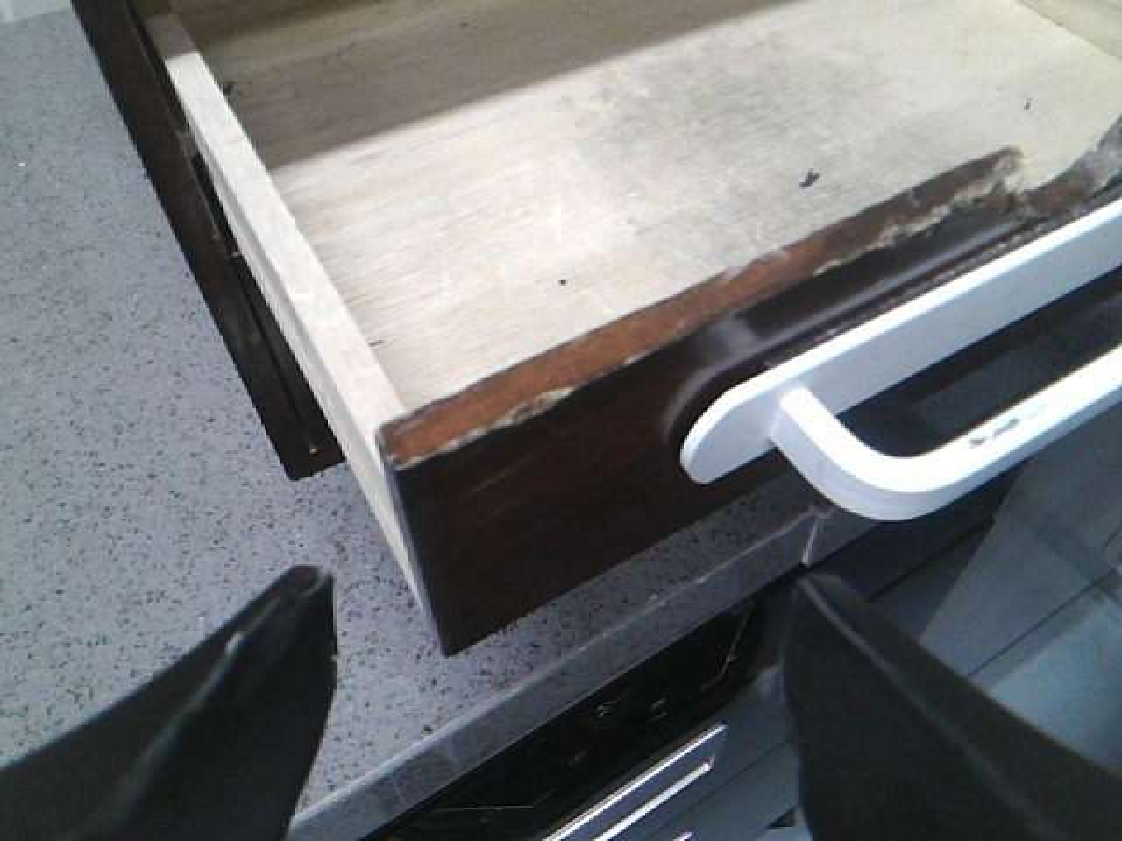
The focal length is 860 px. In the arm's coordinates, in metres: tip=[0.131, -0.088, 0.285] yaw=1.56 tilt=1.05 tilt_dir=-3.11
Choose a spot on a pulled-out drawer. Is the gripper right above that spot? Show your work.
Pulled-out drawer: at (579, 475)
Where the gripper would land: below the image
Gap right in the image ≈ 0.002 m
Gap up in the image ≈ 0.040 m
Image right, in the arm's axes = (cos(yaw), sin(yaw)) = (cos(1.56), sin(1.56)) = (0.011, 1.000)
Image up, in the arm's axes = (-sin(yaw), cos(yaw)) = (-1.000, 0.011)
Move = gap right * image right + gap up * image up = 0.002 * (0.011, 1.000) + 0.040 * (-1.000, 0.011) = (-0.040, 0.002) m
Target = tip + move = (0.131, -0.088) + (-0.040, 0.002) = (0.091, -0.086) m
Length of the move = sqrt((-0.040)^2 + 0.002^2) = 0.040 m
Lined up (within 0.02 m)? 0.040 >= 0.02, so no
